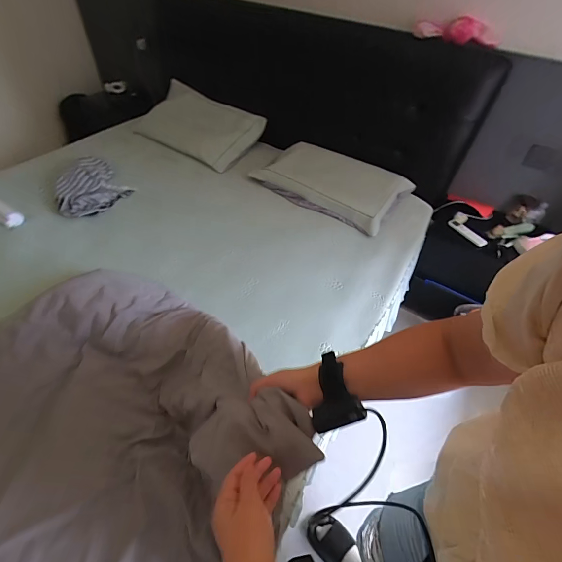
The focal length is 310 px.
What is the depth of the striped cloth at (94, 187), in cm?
127.3
